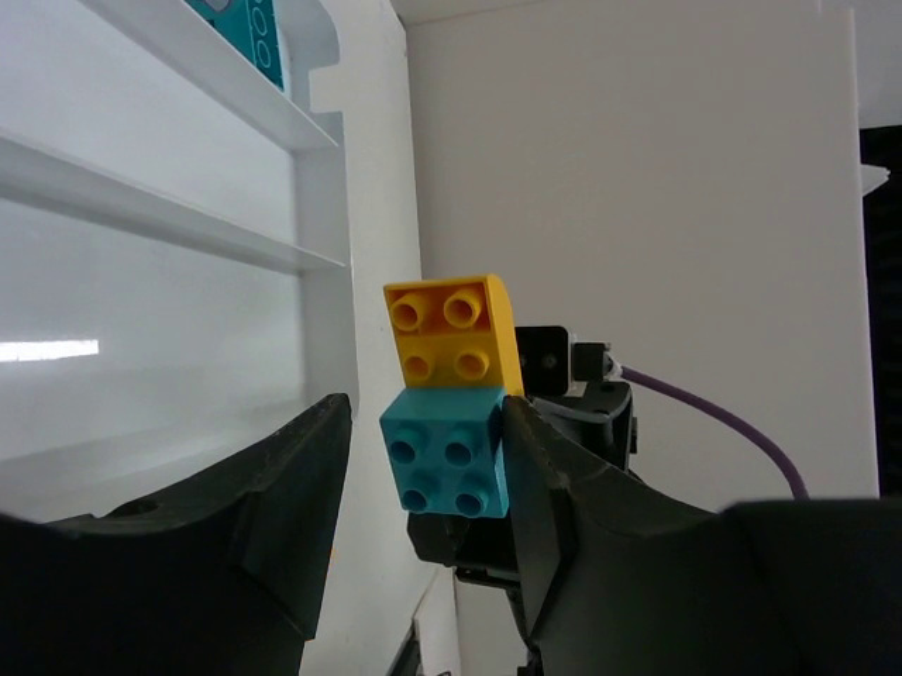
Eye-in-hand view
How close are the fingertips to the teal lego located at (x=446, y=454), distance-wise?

The gap is 1.3cm.

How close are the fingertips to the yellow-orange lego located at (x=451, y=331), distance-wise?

The gap is 2.3cm.

